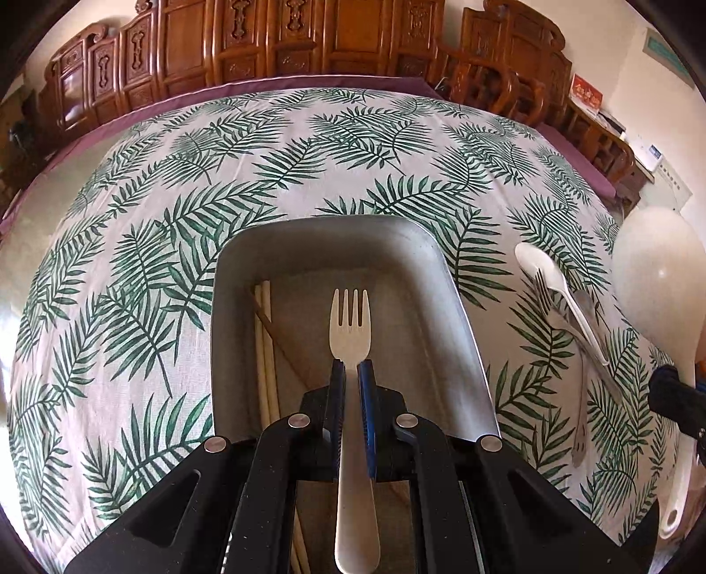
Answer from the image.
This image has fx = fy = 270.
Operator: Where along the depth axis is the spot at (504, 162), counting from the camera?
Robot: The spot at (504, 162) sits about 32.9 centimeters away.
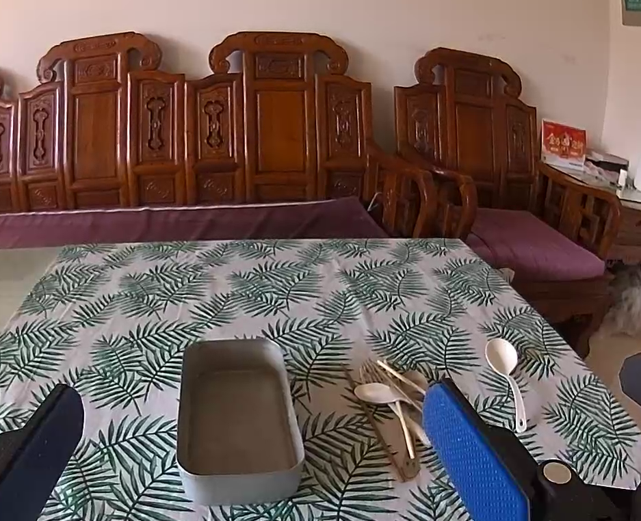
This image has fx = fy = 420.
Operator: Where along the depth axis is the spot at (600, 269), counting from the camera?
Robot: The spot at (600, 269) sits about 121.6 centimeters away.
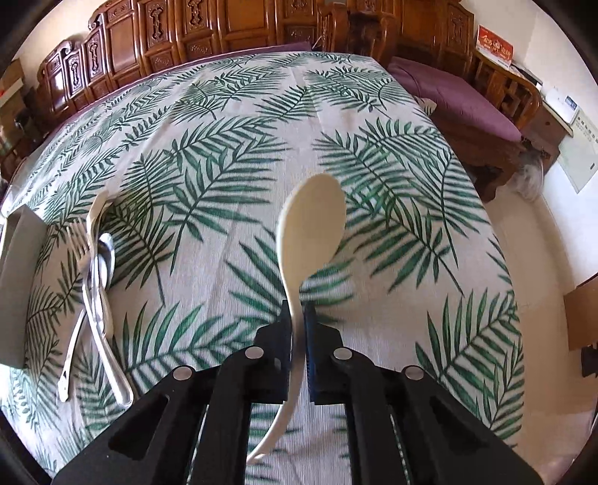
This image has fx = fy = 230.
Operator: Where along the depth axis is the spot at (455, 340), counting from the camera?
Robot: The spot at (455, 340) sits about 11.8 centimeters away.
